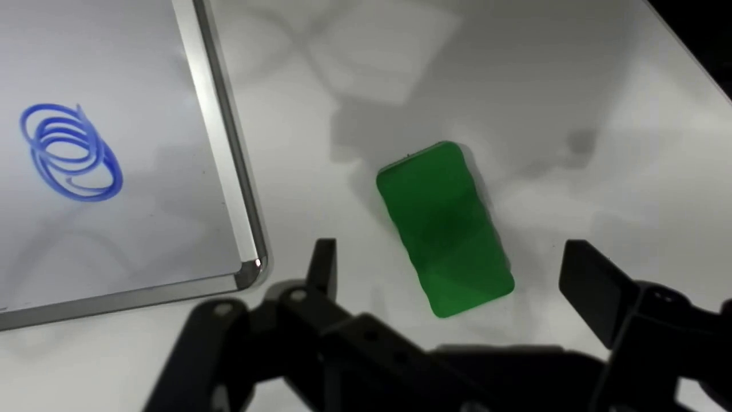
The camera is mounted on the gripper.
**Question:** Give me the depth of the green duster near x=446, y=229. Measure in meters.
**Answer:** About 0.259 m.

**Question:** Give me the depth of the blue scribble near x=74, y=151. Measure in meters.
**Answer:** About 0.273 m.

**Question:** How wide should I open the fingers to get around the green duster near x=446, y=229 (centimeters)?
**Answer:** About 5.6 cm.

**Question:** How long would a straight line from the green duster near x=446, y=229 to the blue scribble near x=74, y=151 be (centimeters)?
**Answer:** About 24.6 cm.

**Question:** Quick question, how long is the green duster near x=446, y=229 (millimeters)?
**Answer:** About 106 mm.

